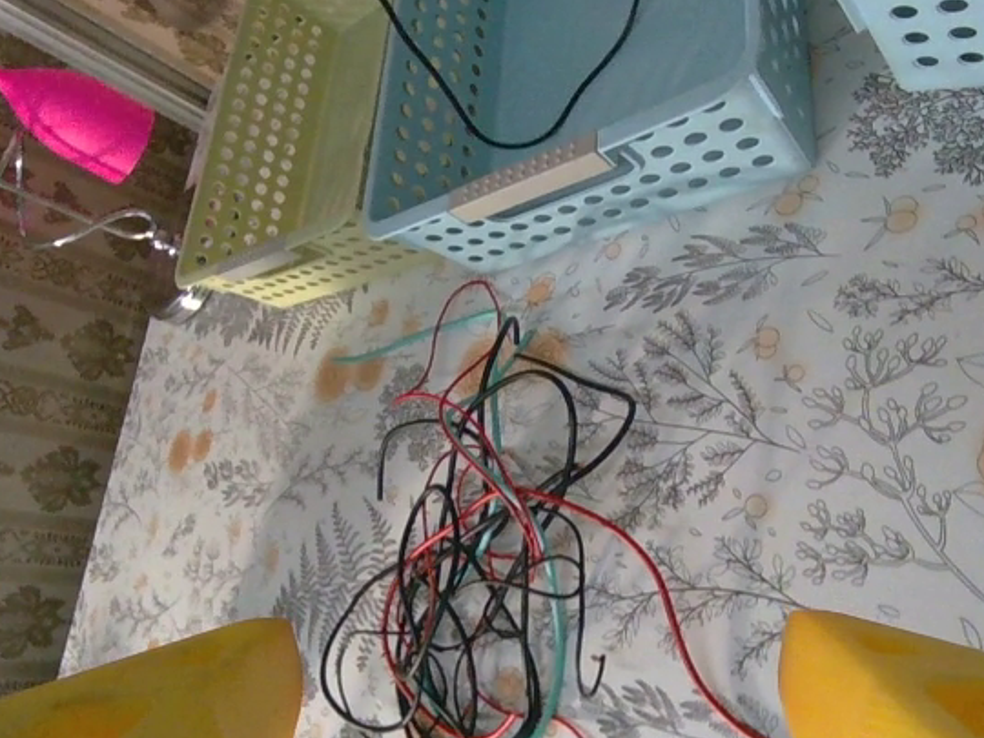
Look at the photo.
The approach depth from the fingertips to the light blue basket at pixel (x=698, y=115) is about 203 millimeters.
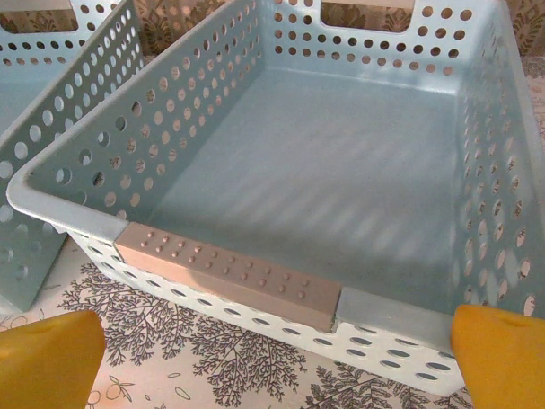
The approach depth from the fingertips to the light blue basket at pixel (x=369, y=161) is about 178 millimeters.
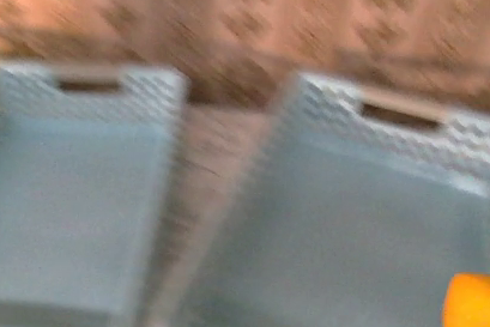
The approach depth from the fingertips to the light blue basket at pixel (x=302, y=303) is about 204 millimeters.
